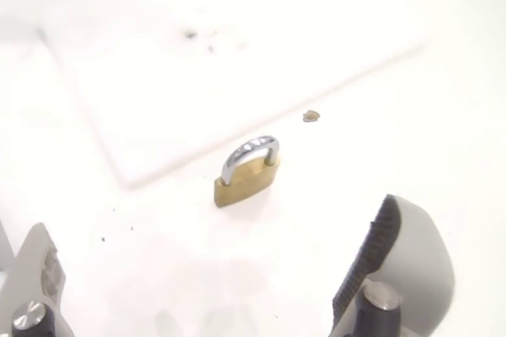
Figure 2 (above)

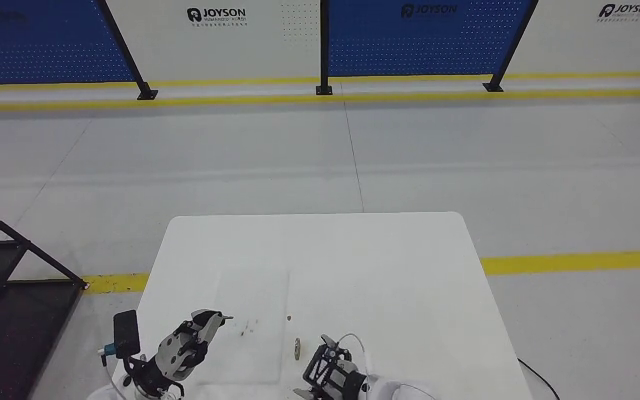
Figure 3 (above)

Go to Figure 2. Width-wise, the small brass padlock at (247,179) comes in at 5.1 cm.
